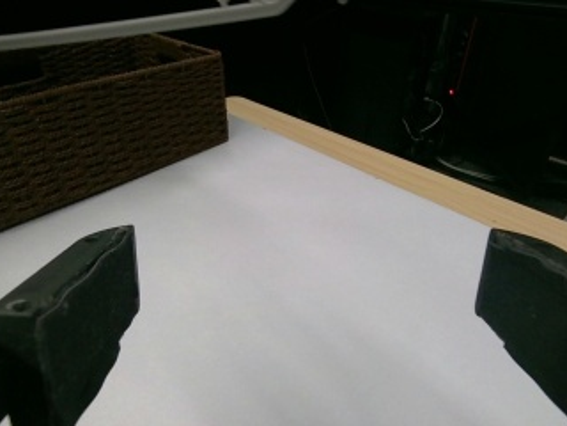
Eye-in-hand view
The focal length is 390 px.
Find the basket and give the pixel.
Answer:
[45, 134]
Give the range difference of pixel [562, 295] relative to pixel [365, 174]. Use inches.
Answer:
-15.7
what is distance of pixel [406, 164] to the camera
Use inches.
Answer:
20.9
